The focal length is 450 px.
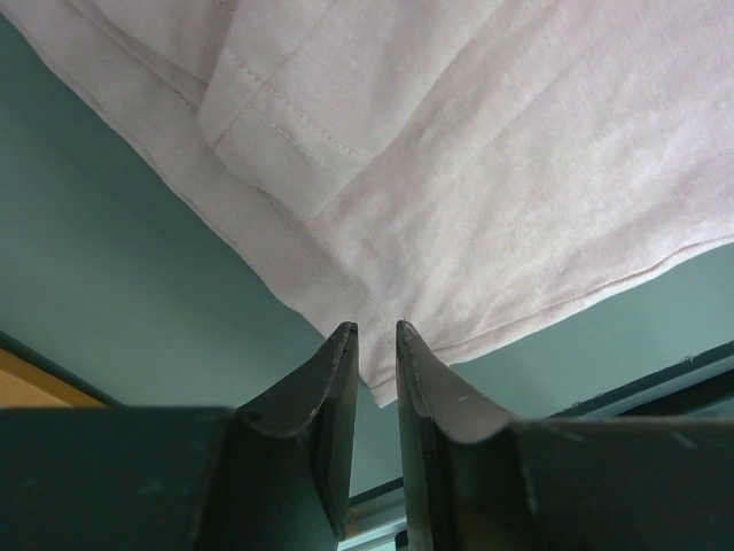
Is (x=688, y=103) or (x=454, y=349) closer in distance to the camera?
(x=688, y=103)

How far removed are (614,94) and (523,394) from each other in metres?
0.14

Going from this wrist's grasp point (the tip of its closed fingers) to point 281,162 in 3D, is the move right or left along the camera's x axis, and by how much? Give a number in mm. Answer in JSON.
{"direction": "left", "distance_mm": 25}

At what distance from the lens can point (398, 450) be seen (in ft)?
0.77

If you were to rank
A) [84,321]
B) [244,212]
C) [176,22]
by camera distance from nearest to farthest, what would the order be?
[176,22], [244,212], [84,321]

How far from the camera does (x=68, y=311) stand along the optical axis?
17.2cm

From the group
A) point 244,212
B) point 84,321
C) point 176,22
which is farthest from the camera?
point 84,321

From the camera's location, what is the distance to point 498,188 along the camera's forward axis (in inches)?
5.75

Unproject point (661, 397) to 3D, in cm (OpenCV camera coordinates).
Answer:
(14.1, 5.9, 21.6)

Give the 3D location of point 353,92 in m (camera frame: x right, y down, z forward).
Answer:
(-0.005, -0.045, 0.110)

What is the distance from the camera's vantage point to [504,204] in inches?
5.88

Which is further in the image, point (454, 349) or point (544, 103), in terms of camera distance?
point (454, 349)

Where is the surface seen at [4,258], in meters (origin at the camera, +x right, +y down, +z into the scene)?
(-0.131, -0.006, 0.157)

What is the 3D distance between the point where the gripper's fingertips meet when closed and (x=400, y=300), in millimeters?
26

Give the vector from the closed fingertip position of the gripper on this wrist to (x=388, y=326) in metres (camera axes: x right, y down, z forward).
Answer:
(0.005, 0.001, 0.029)

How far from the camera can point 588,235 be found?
0.516 feet

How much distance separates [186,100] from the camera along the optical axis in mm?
126

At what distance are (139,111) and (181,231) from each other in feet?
0.14

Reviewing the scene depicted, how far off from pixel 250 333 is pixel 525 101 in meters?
0.13

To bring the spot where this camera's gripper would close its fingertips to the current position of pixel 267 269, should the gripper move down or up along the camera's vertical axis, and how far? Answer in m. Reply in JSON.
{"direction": "up", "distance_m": 0.022}

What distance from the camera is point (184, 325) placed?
0.18 metres

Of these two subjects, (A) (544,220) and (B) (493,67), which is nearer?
(B) (493,67)

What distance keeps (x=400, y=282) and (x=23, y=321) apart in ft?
0.49

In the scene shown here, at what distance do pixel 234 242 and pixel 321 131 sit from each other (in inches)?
2.32

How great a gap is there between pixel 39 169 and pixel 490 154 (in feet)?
0.46

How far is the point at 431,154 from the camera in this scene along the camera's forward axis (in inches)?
5.45

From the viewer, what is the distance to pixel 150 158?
5.35 inches
